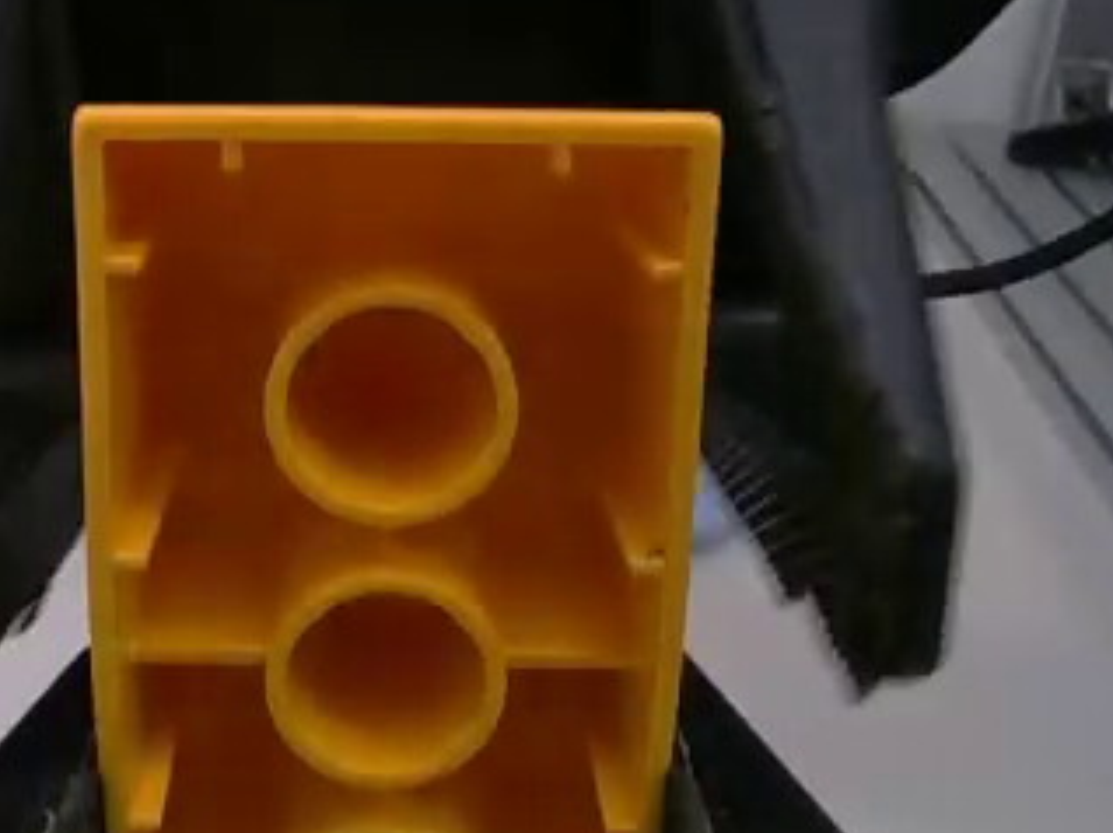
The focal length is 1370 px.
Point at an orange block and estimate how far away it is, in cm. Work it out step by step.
Pixel: (393, 337)
Opposite edges: (92, 581), (684, 581)
Apparent size = 684 - 92 = 592 px
Real size ≈ 3.2 cm
Distance = focal length · real size / apparent size = 1370 · 3.2 / 592 = 7.4 cm
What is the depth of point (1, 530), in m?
0.091
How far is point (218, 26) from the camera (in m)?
0.135
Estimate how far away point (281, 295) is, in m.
0.079
